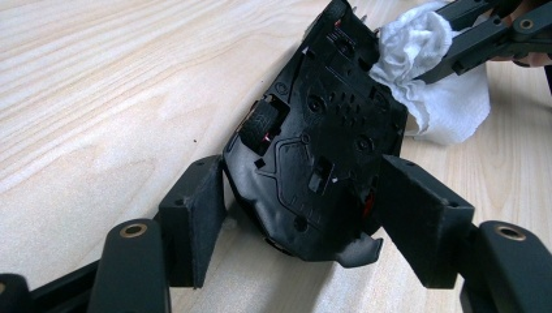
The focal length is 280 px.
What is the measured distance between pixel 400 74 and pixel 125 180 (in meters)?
0.129

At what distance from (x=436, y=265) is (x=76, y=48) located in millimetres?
173

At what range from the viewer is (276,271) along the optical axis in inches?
4.29

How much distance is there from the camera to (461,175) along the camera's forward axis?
6.89 inches

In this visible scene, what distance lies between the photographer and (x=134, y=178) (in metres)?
0.112

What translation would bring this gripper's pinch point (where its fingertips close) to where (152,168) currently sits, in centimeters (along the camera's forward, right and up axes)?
(0.3, -6.0, 0.2)

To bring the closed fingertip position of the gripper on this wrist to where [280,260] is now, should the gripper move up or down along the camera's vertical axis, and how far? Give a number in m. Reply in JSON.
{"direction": "down", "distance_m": 0.034}

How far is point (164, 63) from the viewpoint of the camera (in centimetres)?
15.1

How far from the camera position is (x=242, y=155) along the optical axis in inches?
3.44

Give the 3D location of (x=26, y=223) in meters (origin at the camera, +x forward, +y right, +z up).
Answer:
(0.093, -0.082, -0.022)

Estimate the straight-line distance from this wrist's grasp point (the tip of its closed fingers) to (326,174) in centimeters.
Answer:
2.0

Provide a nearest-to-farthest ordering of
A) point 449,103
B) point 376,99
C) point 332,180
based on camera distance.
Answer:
point 332,180
point 376,99
point 449,103

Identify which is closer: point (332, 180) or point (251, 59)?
point (332, 180)

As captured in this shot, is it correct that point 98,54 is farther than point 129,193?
Yes

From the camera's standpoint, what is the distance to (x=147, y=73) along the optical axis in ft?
0.470

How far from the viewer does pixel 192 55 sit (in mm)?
160

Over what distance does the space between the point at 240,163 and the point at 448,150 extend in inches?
6.27

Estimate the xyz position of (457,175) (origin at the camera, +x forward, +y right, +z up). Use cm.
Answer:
(17.4, 11.2, -1.2)

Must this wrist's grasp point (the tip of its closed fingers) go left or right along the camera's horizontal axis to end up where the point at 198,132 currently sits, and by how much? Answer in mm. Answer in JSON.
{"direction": "left", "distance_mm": 46}

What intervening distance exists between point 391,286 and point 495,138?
163mm

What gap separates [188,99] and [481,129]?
21.1 centimetres

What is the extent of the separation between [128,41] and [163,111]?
0.052m

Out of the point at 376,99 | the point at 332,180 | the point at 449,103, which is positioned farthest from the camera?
the point at 449,103

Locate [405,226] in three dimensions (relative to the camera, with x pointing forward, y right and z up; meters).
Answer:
(0.078, 0.036, -0.019)

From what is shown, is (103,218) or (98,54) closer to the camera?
(103,218)

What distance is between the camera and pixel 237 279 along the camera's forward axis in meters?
0.103

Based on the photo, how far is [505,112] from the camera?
23.9 centimetres
